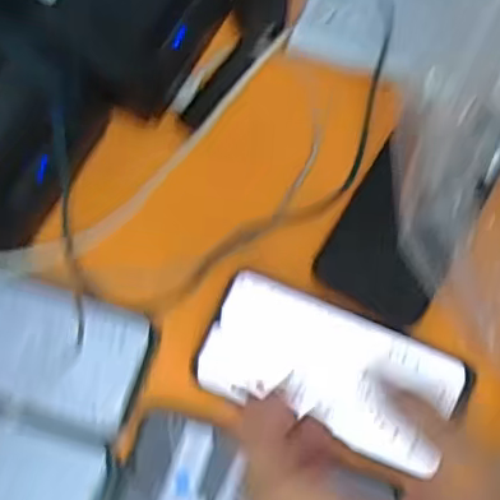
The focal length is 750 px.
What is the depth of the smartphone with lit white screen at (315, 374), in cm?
47.8
